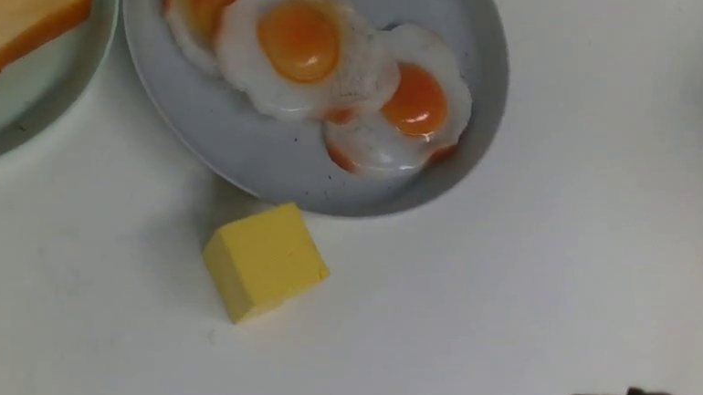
depth of pixel (393, 148)
1: 18.3 cm
2: 39.0 cm
3: 26.7 cm
4: 12.6 cm
Answer: 2: 39.0 cm
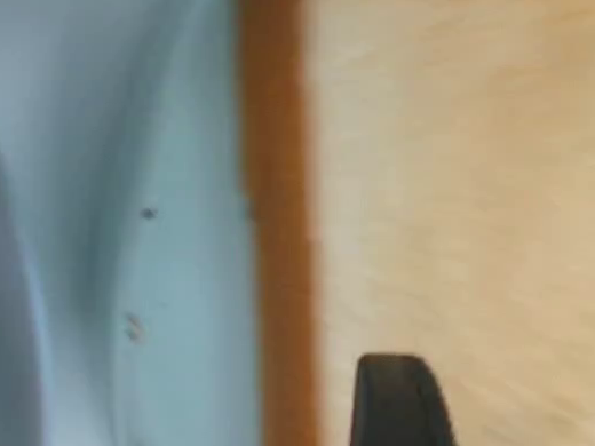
depth of pixel (444, 329)
1: 4.9 cm
2: 12.2 cm
3: 19.2 cm
4: 7.8 cm
Answer: 3: 19.2 cm
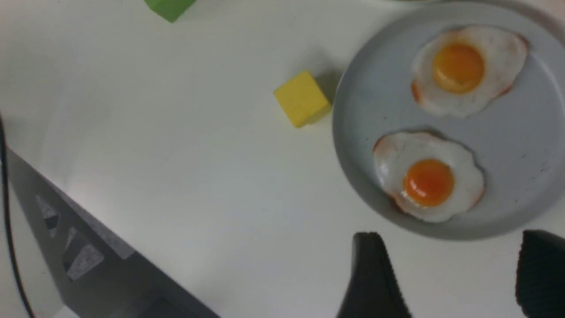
depth of pixel (504, 149)
1: 31.6 cm
2: 58.7 cm
3: 17.1 cm
4: 9.2 cm
Answer: 1: 31.6 cm
